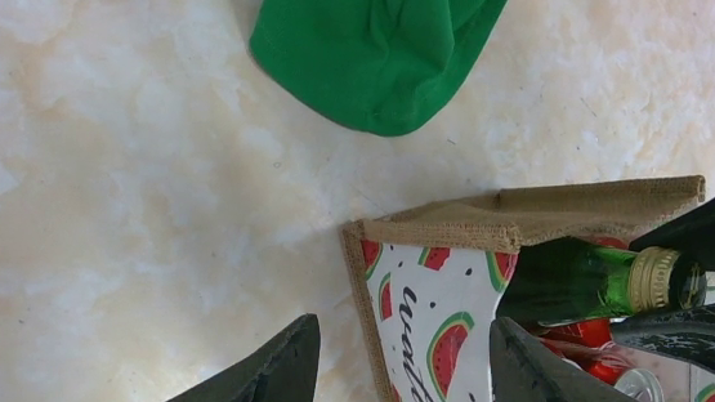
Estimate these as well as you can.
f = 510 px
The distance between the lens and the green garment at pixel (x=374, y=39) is 30.0 cm.
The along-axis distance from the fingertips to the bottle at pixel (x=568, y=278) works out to 4.4 cm.
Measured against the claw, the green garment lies left.
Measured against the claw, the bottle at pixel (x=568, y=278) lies right.
